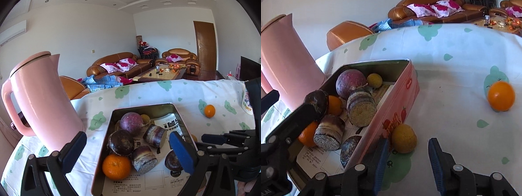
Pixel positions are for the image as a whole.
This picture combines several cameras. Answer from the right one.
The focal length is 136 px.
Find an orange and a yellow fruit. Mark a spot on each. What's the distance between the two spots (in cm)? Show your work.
Orange: at (501, 95), depth ≈ 12.6 cm
Yellow fruit: at (404, 138), depth ≈ 12.6 cm
Offset across the image ≈ 11.7 cm
Depth offset = 12.6 - 12.6 = 0.0 cm
Straight-line distance = sqrt(offset across the image^2 + depth offset^2) = sqrt(11.7^2 + 0.0^2) = 11.7 cm
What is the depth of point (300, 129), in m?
0.081
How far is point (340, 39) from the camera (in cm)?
99.7
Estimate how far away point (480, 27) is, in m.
0.170
